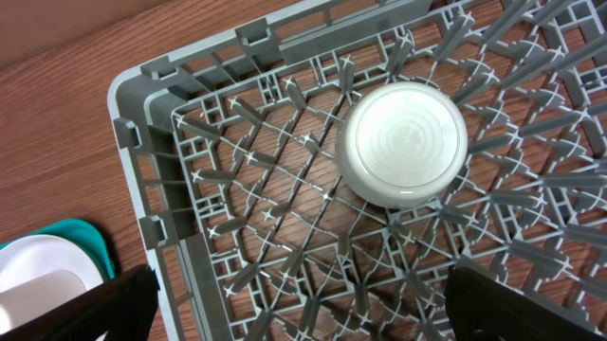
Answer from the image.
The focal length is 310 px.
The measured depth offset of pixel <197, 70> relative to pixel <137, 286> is 0.226 meters.
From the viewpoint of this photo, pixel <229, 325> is 0.341 meters away.
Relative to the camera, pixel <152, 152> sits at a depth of 0.311 meters.
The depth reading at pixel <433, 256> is 0.320 meters.
